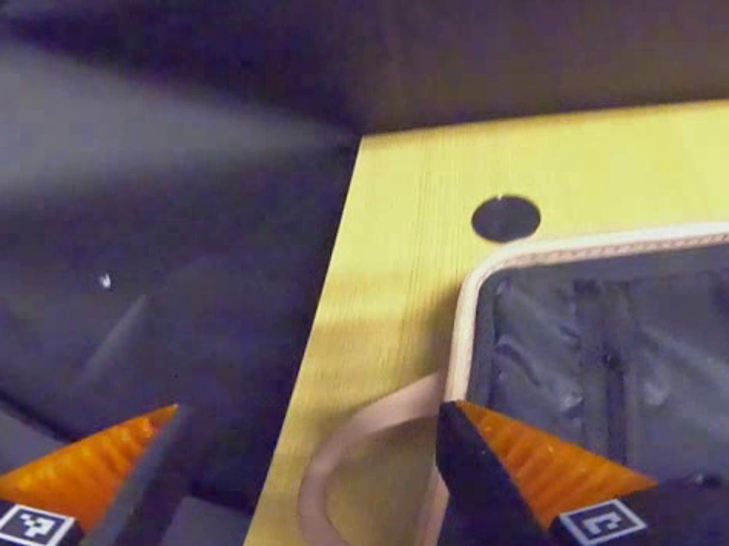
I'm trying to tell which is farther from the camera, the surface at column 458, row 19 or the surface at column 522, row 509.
surface at column 458, row 19

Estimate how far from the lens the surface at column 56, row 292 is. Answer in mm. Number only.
405

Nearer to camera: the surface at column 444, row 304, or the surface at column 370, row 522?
surface at column 370, row 522

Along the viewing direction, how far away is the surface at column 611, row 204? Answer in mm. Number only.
373

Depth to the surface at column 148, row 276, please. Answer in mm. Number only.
461

